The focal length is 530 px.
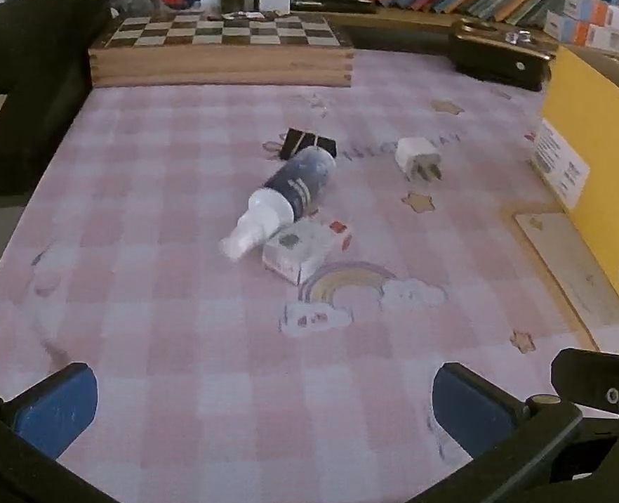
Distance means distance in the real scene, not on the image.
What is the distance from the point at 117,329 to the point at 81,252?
0.249 ft

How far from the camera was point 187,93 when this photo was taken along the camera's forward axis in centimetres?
51.9

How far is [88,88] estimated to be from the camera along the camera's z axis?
1.690 ft

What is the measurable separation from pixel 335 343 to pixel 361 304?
0.034m

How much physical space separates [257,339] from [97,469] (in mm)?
110

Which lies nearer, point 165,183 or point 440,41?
point 165,183

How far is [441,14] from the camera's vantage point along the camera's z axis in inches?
28.86

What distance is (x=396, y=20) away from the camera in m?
0.682

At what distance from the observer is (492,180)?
17.07 inches

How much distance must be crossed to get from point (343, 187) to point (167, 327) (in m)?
0.184

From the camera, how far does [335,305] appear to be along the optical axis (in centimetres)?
30.6

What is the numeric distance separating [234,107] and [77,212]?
0.208 meters

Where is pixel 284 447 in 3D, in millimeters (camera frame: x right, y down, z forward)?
(-10, 91, 232)

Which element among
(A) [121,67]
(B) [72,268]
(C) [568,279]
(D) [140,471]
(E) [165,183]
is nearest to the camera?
(D) [140,471]

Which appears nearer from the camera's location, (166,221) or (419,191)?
(166,221)

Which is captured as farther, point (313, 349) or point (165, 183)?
point (165, 183)

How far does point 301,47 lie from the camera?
527 mm

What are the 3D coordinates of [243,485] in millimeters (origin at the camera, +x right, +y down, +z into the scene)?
(-27, 103, 214)

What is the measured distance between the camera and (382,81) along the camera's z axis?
0.587 meters

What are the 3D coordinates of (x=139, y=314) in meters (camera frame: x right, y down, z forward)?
(-0.096, 0.036, 0.285)

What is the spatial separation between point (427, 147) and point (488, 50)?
29.0cm

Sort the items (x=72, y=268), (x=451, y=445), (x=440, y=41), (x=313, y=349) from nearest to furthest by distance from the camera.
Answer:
(x=451, y=445), (x=313, y=349), (x=72, y=268), (x=440, y=41)

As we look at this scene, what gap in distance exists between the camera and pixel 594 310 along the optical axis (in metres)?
0.319
